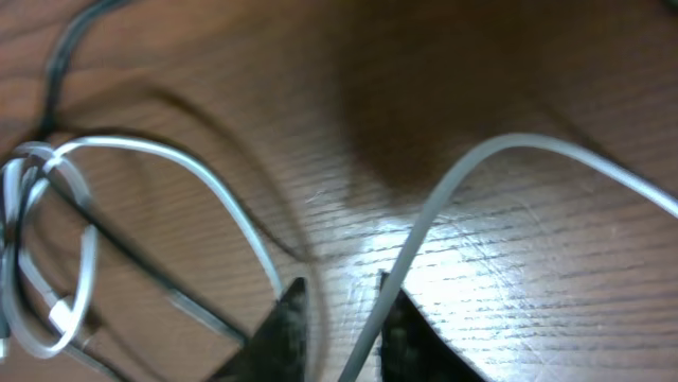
Input: From this vantage point, how far off is the point at (263, 113)? (in m) Digits only.
Output: 0.125
Input: Please tell me whether the point at (340, 313) or the point at (251, 61) is farther from the camera.
Output: point at (340, 313)
Input: depth of the point at (89, 215) relative to the point at (293, 327), how much more
(in m) Digits only.
Output: 0.091
Input: For this image, determine the depth of the point at (412, 141). (in m) Digits only.
Output: 0.113
Input: How far is the point at (485, 92) located from the point at (251, 61)? (in m) Digits only.
Output: 0.078
